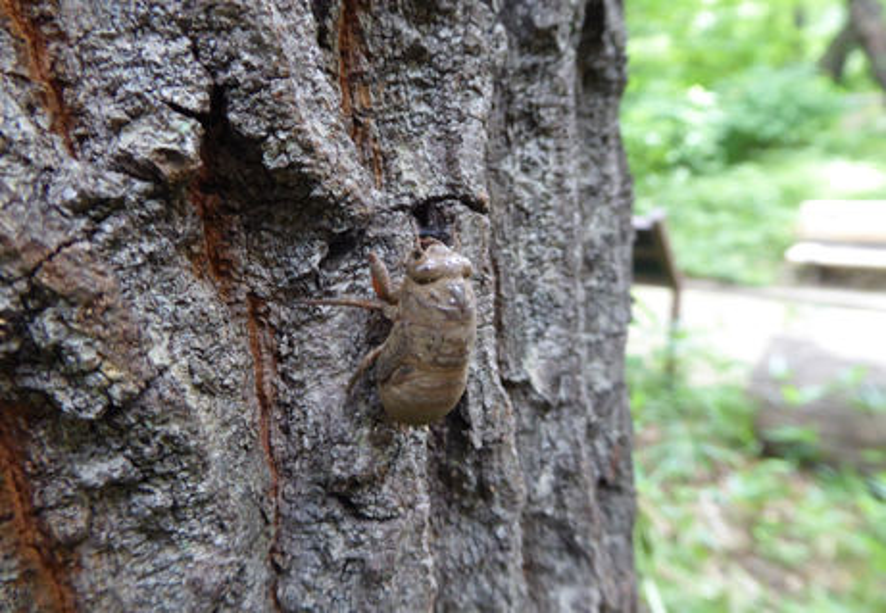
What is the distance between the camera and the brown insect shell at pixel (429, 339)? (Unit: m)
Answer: 0.10
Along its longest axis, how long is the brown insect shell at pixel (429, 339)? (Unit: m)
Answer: 0.03
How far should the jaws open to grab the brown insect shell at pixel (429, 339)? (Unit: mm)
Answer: 14
